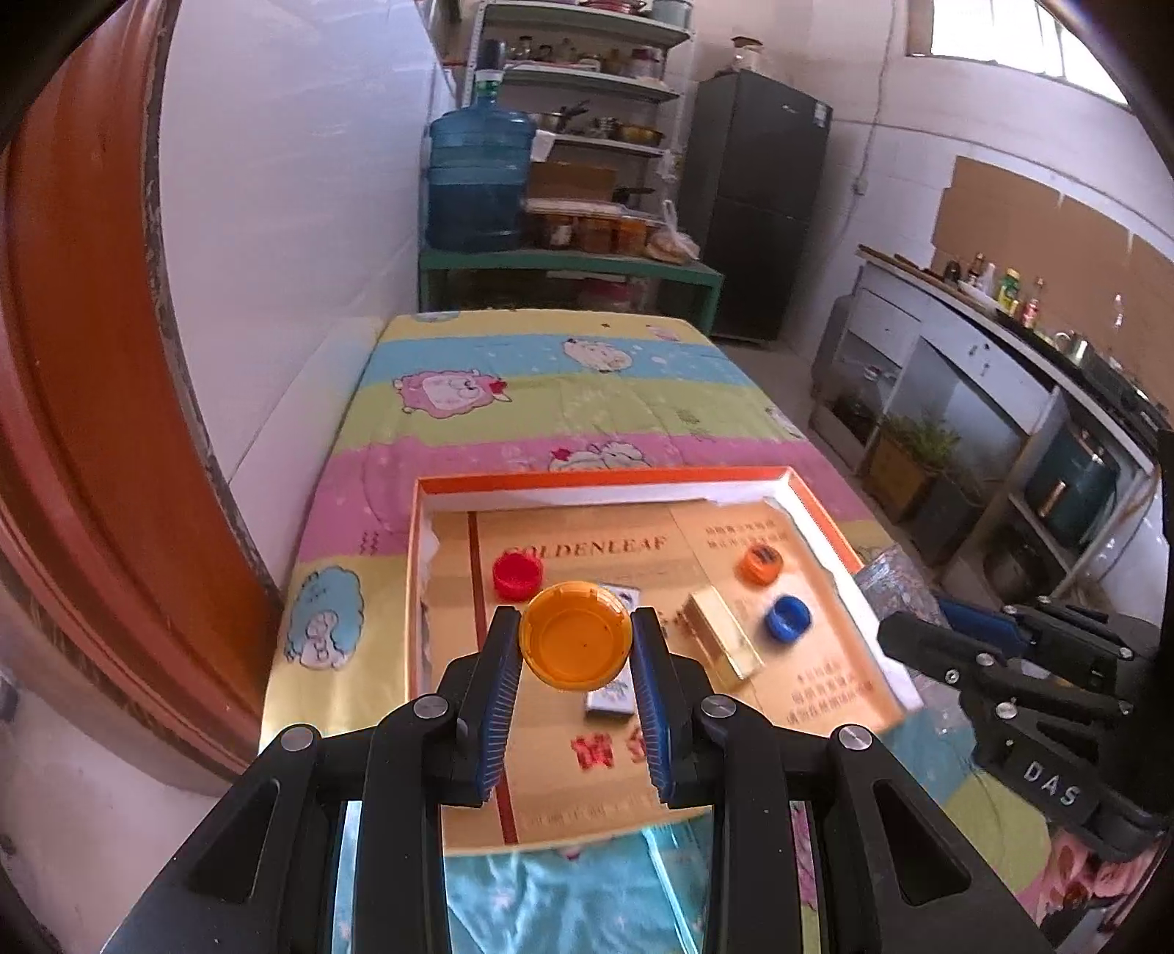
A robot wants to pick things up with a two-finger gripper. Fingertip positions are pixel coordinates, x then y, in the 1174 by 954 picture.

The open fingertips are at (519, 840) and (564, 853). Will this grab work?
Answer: No

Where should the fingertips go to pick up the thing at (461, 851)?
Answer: [[539, 822], [549, 870]]

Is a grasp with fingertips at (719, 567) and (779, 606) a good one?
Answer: No

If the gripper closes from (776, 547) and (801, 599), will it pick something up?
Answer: No

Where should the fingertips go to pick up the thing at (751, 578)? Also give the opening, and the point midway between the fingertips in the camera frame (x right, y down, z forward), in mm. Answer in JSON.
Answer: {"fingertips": [[729, 553], [788, 589]], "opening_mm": 51, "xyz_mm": [129, 49, 303]}

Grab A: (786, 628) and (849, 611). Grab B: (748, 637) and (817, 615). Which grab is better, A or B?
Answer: B

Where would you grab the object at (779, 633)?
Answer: [[756, 602], [813, 648]]

